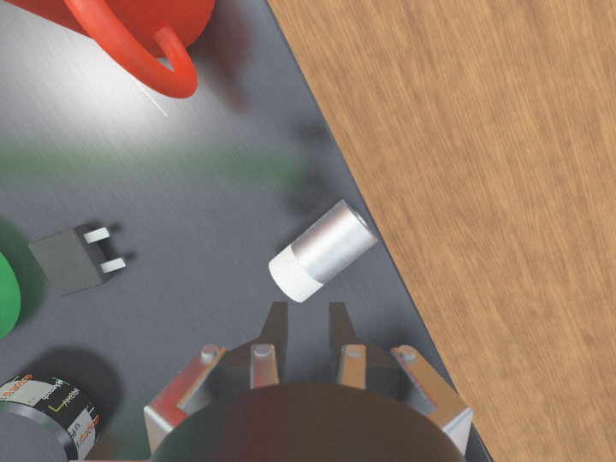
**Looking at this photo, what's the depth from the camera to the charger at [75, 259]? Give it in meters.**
0.209 m

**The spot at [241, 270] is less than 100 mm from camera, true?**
No

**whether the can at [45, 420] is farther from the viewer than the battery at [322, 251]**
Yes

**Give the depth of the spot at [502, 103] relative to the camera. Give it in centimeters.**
82.2 cm

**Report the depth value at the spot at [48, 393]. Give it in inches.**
9.3 in

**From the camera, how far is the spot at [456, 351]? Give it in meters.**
1.034 m

